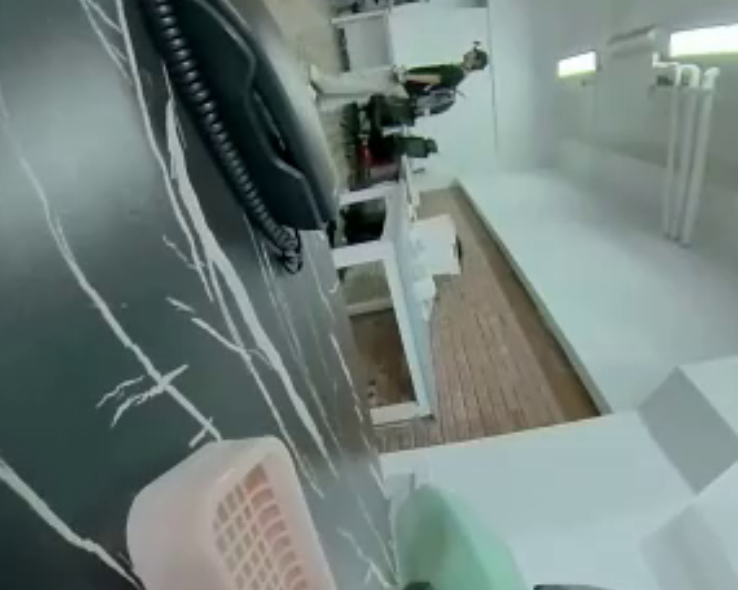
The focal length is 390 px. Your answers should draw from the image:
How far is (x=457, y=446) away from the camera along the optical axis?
116.6cm

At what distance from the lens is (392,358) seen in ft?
6.91

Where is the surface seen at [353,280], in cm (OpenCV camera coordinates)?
(-13.0, -12.0, 335.6)

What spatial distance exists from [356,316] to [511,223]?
1.74 metres

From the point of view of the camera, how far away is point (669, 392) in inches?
39.34

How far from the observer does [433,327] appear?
7.640 ft

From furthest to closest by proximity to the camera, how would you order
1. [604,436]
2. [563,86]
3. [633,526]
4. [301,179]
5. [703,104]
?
1. [563,86]
2. [703,104]
3. [604,436]
4. [633,526]
5. [301,179]

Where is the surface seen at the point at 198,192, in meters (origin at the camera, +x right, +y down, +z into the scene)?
(-0.096, -0.059, 0.227)

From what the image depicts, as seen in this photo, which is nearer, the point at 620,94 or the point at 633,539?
the point at 633,539

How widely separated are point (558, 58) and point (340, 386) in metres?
6.24

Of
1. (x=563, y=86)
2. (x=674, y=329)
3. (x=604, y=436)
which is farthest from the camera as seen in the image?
(x=563, y=86)

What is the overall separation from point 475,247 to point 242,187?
3.35 m

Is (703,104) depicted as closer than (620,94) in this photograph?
Yes

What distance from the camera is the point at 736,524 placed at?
0.62 m

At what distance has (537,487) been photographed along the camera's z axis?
93.4 centimetres

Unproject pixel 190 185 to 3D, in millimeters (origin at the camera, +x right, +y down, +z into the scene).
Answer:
(-98, -62, 221)

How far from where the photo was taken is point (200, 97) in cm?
22.0

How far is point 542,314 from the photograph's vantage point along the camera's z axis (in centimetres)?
208.4

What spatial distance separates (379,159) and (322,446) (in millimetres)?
5232

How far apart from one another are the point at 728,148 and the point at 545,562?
3.12 meters

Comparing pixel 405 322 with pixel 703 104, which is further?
pixel 703 104

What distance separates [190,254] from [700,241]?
11.514 ft

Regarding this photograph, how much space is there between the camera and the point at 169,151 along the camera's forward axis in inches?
8.04
